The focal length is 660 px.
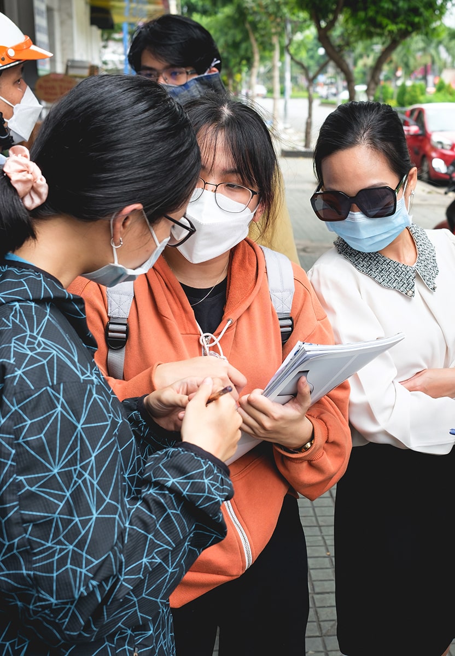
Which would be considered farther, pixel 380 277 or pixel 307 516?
pixel 307 516

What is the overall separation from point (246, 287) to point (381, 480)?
29.9 inches

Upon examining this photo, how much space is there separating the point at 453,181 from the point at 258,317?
4689mm

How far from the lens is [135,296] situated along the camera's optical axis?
1662 mm

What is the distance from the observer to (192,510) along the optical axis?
1150 millimetres

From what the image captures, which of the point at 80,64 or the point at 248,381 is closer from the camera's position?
the point at 248,381

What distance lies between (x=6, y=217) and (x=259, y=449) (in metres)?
0.97

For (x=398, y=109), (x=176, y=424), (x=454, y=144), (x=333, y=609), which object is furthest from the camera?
(x=398, y=109)

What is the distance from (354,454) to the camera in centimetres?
207

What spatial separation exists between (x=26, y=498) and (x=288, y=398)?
0.77 m

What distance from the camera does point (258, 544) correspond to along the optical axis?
1.68 meters

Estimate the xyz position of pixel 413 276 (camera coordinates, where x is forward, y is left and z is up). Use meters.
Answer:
(1.99, -0.56, 0.16)

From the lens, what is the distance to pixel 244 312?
5.66 ft

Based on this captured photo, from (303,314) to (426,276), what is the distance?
1.59 ft

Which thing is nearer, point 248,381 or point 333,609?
point 248,381

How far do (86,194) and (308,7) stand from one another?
1310cm

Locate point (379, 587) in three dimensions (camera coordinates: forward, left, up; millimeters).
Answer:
(2051, -475, -814)

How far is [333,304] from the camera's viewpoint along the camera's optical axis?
1.90 metres

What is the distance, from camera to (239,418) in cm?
129

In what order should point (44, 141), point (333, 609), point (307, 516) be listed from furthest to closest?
1. point (307, 516)
2. point (333, 609)
3. point (44, 141)

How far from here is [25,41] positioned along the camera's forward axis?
3.27 m

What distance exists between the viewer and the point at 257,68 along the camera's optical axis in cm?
3025

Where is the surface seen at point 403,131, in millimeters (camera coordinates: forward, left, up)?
(2014, -540, 604)
